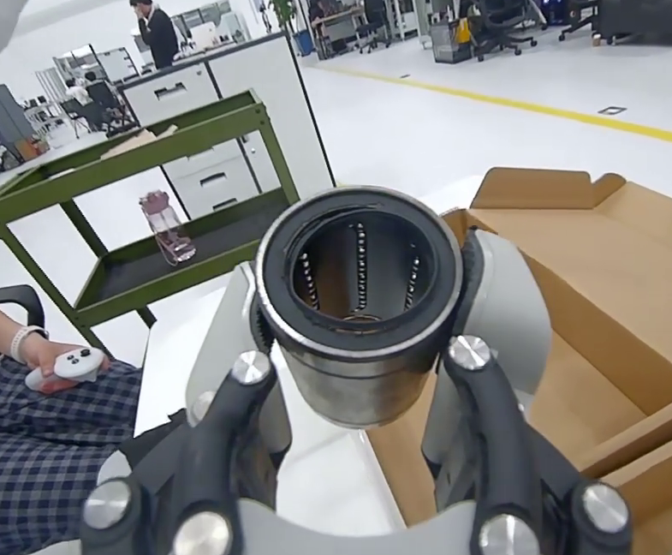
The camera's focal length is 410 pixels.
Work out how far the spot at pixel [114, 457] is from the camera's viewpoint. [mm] 330
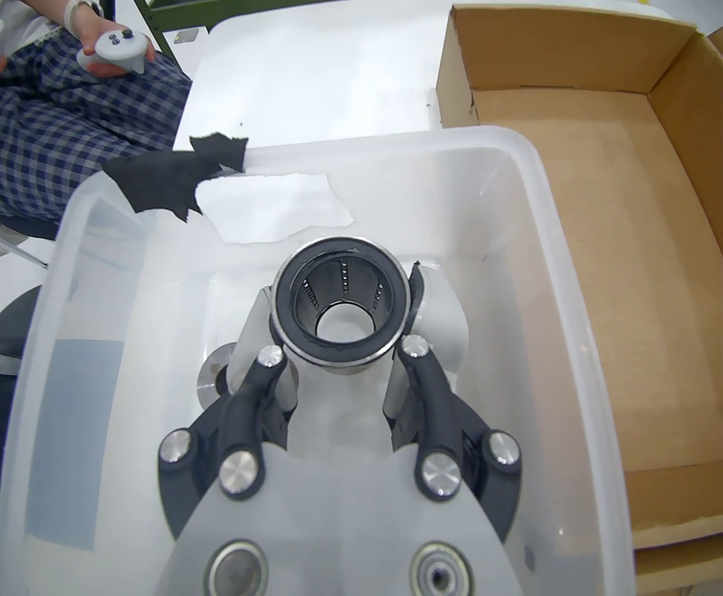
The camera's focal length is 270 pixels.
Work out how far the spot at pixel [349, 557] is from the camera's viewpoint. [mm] 46
